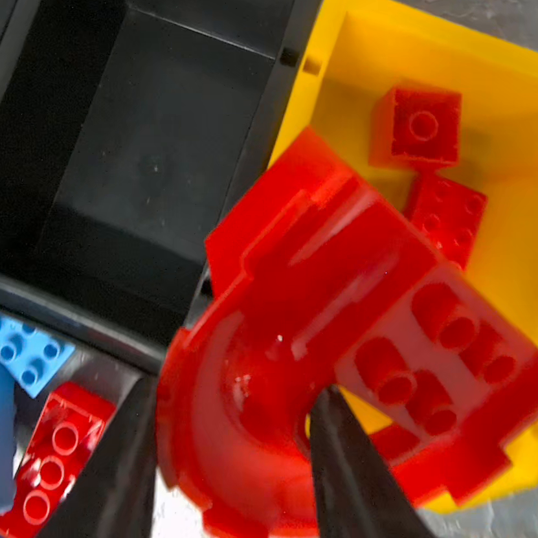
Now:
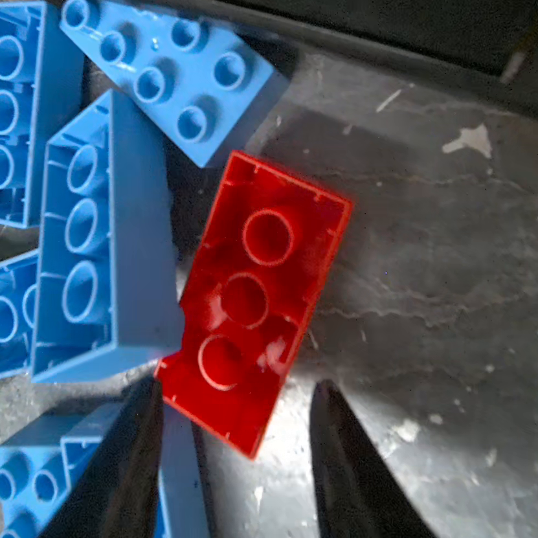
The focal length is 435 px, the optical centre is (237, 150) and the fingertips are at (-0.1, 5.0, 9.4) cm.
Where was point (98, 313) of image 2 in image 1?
out of view
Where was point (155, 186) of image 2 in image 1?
[6, 410]
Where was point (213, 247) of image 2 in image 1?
[35, 445]
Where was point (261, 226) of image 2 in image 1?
[62, 433]
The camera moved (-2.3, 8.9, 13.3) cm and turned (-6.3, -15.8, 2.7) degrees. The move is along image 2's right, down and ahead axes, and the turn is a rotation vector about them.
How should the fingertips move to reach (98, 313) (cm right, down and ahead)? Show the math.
Same point in image 1: out of view, so can't triangulate
Depth by eye ≈ 9.9 cm
Right of the camera ≈ -3.2 cm
Down from the camera ≈ 3.5 cm
From the fingertips = (right, down, depth) - fingertips = (-3.2, 3.5, 9.9) - (-0.1, 5.0, 9.4) = (-3.1, -1.5, 0.5) cm
Would closing now pinch that exact spot? maybe
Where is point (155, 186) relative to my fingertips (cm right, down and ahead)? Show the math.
Same point in image 1: (6, 410)
Lens distortion: small, but non-square pixels can throw off triangulation
Depth by eye ≈ 11.6 cm
Right of the camera = (x - centre x) * depth / focal length = (155 - 237) * 11.6 / 435 = -2.2 cm
Down from the camera = (y - centre y) * depth / focal length = (186 - 150) * 11.6 / 435 = 1.0 cm
From the fingertips = (right, down, depth) - fingertips = (-2.2, 1.0, 11.6) - (-0.1, 5.0, 9.4) = (-2.1, -4.0, 2.2) cm
Would closing now pinch that exact spot? no
